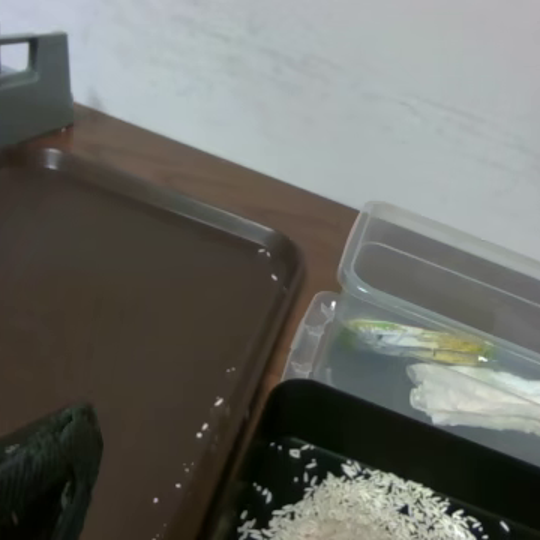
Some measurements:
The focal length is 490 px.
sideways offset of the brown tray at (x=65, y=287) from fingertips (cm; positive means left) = 18.9
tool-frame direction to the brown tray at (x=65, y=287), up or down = down
